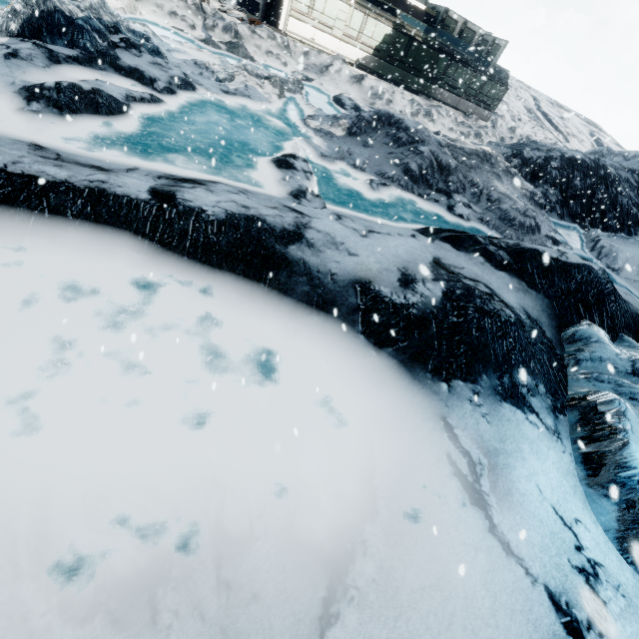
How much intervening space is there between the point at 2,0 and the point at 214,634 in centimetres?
1746

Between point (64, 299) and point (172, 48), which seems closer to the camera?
point (64, 299)

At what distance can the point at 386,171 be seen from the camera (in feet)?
36.1

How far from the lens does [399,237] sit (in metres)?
7.71

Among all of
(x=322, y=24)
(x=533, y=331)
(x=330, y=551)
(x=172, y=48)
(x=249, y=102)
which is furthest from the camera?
(x=322, y=24)

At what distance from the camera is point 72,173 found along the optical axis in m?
5.03

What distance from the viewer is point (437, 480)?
156 inches

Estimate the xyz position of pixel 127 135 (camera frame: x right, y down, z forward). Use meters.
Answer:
(-4.42, -4.24, 7.35)

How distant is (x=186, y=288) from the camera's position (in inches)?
186

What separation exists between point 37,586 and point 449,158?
562 inches

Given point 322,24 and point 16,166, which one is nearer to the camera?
point 16,166

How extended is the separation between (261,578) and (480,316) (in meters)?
5.00

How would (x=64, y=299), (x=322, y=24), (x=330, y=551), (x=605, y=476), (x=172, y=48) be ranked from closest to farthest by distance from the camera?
(x=330, y=551), (x=64, y=299), (x=605, y=476), (x=172, y=48), (x=322, y=24)

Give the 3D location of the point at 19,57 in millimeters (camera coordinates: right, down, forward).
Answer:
(-6878, -6008, 7324)

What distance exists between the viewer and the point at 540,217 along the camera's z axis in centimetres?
1443

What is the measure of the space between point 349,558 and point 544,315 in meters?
6.76

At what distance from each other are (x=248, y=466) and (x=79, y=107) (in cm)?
815

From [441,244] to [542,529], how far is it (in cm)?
607

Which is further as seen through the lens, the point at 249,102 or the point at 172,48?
the point at 172,48

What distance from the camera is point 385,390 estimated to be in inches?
183

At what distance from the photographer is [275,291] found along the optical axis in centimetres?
512

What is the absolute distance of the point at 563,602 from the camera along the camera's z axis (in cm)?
335

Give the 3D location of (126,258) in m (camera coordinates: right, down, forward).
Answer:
(-2.83, -0.90, 4.68)
